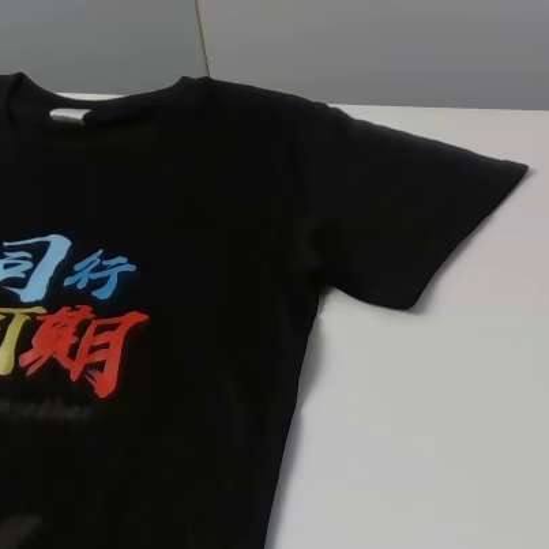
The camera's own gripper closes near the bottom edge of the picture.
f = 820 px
forward reach from fingertips to the garment at [121, 271]: 41 cm
lateral gap from the jaws to the garment at [121, 271]: Left 15 cm
